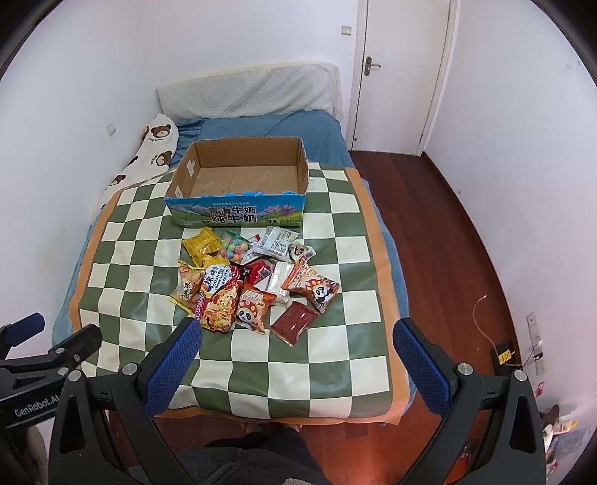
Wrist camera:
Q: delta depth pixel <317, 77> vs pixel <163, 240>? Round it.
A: Approx. 0.9 meters.
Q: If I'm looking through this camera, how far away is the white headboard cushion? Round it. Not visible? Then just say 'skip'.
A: Approx. 1.5 meters.
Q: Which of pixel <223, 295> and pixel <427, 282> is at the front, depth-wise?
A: Pixel <223, 295>.
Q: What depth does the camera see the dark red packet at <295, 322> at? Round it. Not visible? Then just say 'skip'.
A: Approx. 0.4 meters.
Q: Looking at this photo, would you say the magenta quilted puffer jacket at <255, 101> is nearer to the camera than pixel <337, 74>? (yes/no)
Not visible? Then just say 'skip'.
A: skip
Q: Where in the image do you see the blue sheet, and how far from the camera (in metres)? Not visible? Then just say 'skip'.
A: <269, 127>, 1.4 meters
